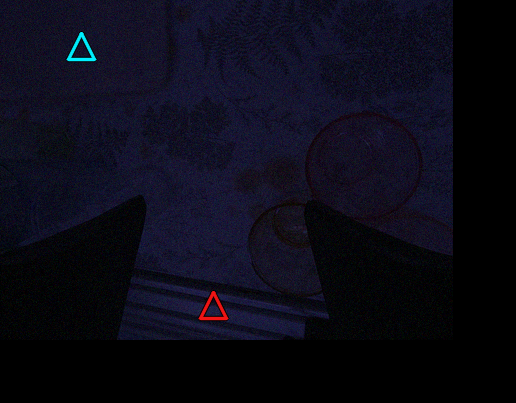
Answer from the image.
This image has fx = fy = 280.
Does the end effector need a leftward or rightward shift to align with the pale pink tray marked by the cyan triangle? left
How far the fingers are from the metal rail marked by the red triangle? 27.3 centimeters
